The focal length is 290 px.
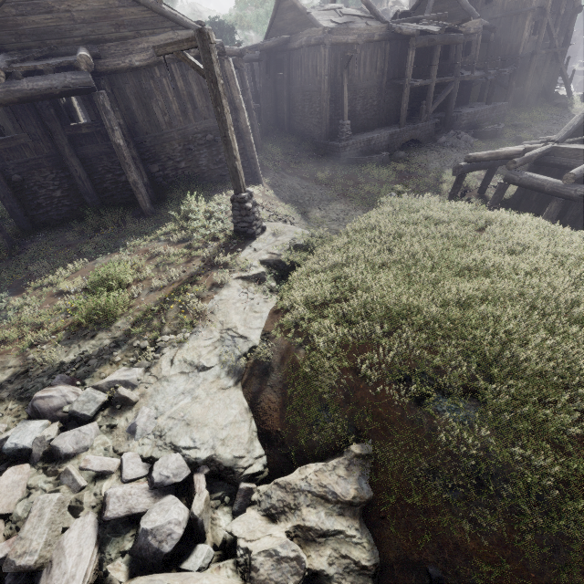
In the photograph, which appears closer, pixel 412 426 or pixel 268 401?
pixel 412 426

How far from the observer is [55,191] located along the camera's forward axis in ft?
37.7

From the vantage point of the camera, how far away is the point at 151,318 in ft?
19.6

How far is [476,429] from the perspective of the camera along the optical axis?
356 centimetres

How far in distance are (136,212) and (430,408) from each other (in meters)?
12.5

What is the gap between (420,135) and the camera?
2117 cm

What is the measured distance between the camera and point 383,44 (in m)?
19.5

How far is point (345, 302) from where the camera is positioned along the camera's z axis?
5527 millimetres

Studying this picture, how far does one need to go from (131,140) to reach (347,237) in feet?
32.3

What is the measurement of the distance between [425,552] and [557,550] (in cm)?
129

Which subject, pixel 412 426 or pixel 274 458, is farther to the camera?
pixel 274 458

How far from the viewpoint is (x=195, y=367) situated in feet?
16.9

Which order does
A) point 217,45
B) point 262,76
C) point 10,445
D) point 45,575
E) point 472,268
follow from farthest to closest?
point 262,76 → point 217,45 → point 472,268 → point 10,445 → point 45,575

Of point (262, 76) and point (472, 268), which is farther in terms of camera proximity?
point (262, 76)

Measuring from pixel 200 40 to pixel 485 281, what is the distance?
7.66 meters

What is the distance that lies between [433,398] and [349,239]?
166 inches

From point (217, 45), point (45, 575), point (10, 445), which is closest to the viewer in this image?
point (45, 575)

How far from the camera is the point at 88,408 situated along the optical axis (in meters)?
4.42

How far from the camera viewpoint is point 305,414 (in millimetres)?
4543

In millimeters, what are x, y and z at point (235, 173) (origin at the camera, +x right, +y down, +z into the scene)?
(-1541, -3244, 8016)

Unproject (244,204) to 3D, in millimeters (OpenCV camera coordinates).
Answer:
(-1370, -2492, 8352)

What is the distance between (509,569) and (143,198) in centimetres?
1270

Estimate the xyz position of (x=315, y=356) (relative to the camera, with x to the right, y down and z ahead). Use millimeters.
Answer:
(393, 1086, 4930)
